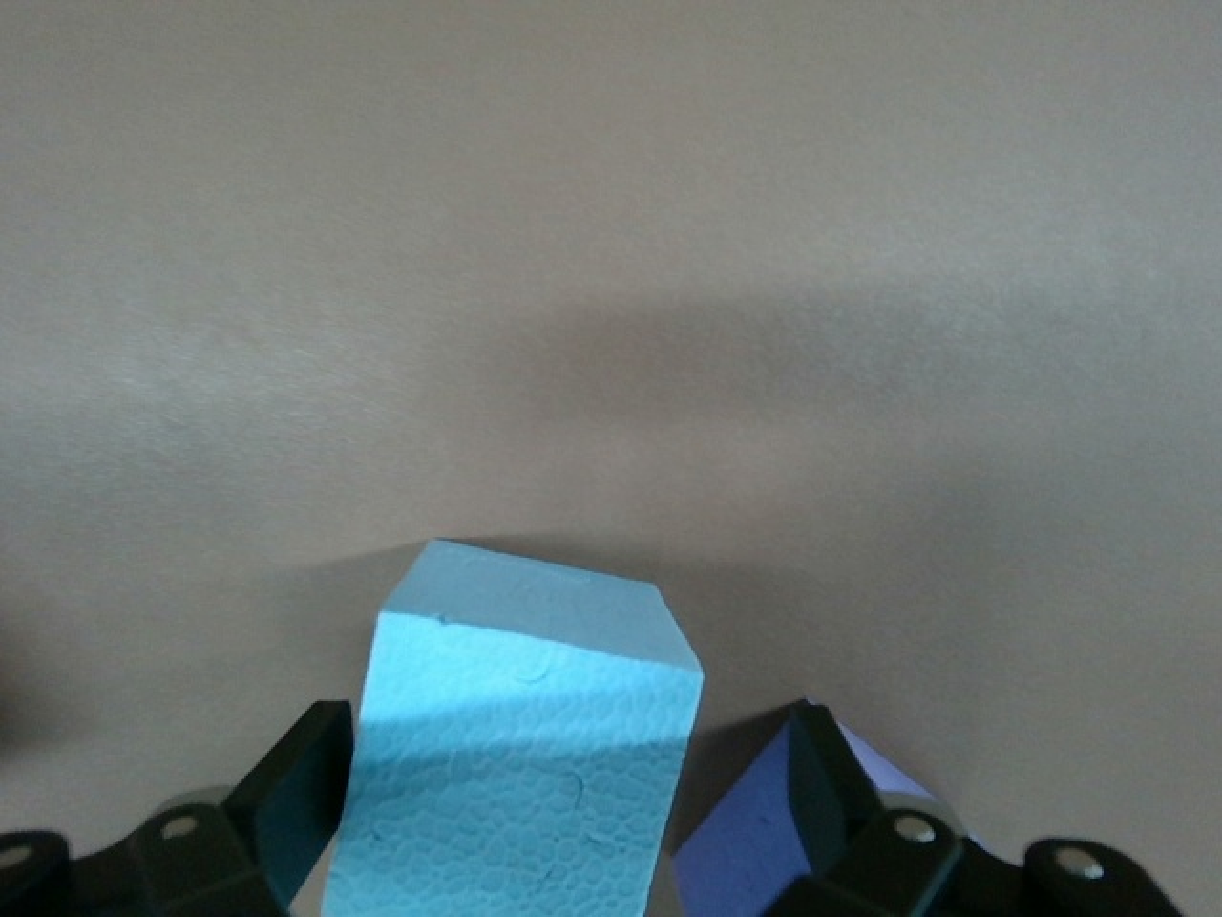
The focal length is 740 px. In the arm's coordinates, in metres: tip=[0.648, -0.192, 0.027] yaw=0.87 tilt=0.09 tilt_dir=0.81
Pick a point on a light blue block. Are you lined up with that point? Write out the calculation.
Light blue block: pixel (531, 686)
Where the gripper would land: (570, 746)
Offset right in the image ≈ -0.008 m
Offset up in the image ≈ 0.026 m
Image right, in the arm's axes = (cos(yaw), sin(yaw)) = (cos(0.87), sin(0.87)) = (0.645, 0.764)
Image up, in the arm's axes = (-sin(yaw), cos(yaw)) = (-0.764, 0.645)
Move = offset right * image right + offset up * image up = -0.008 * (0.645, 0.764) + 0.026 * (-0.764, 0.645) = (-0.025, 0.011) m
Goal = tip + move = (0.648, -0.192) + (-0.025, 0.011) = (0.623, -0.181) m
Length of the move = sqrt((-0.025)^2 + 0.011^2) = 0.027 m
Lined up (within 0.02 m)? 0.027 >= 0.02, so no
